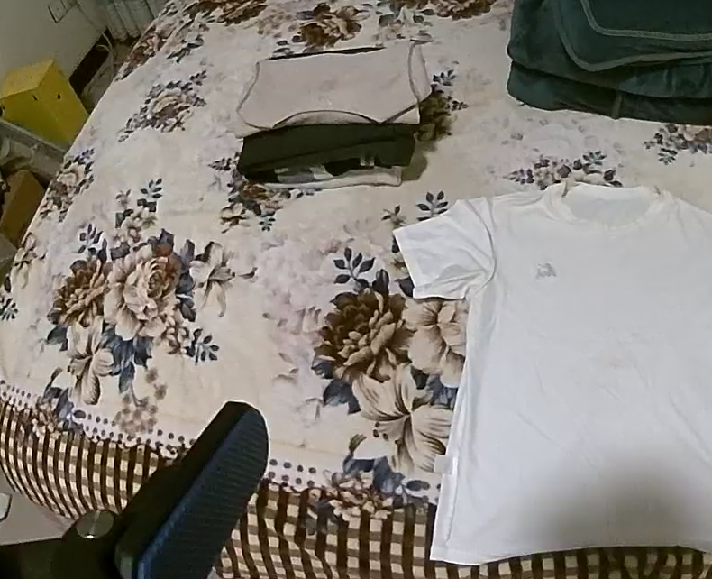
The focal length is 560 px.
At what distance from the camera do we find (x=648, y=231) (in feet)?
2.64

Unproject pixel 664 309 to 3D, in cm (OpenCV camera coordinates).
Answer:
(45.5, 3.7, 73.5)

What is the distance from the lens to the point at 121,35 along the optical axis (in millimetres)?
2283

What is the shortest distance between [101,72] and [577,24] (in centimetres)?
232.0

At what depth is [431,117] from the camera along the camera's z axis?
1017 mm

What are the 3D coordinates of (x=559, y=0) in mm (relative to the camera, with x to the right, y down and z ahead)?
(329, -498, 812)

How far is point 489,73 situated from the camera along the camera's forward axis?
1.04 meters

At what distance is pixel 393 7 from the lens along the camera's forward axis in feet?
3.94

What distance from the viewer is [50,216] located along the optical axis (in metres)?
1.13

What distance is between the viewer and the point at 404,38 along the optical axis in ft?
3.72

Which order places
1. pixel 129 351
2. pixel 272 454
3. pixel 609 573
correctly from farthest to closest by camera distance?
pixel 129 351 > pixel 272 454 > pixel 609 573

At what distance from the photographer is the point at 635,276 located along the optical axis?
0.77 meters

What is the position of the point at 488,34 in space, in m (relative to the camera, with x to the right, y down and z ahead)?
(0.268, -0.551, 1.086)

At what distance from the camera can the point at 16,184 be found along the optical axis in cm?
160.0

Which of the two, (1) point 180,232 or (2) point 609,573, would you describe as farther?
(1) point 180,232

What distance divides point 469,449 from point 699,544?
341mm

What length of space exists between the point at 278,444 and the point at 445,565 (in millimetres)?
283

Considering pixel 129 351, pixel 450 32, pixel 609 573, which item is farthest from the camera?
pixel 450 32

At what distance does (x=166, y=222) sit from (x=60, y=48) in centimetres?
170.1

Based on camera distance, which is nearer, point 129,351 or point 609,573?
point 609,573

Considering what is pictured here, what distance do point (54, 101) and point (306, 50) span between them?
118.6cm

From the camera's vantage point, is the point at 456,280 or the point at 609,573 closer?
the point at 609,573

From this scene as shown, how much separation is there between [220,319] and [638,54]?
815 mm
